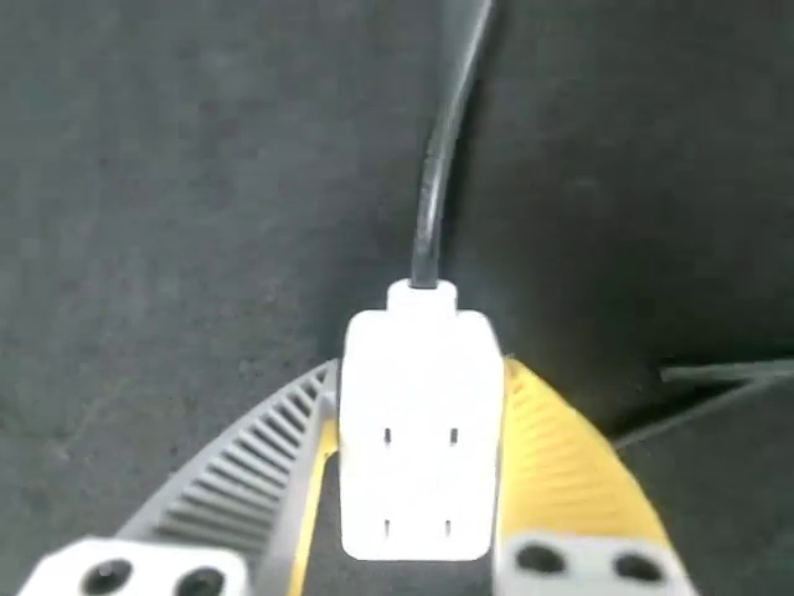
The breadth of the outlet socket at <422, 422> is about 2.7 centimeters.
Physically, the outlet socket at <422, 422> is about 5.0 centimeters in length.
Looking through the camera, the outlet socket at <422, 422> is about 9.3 centimeters away.
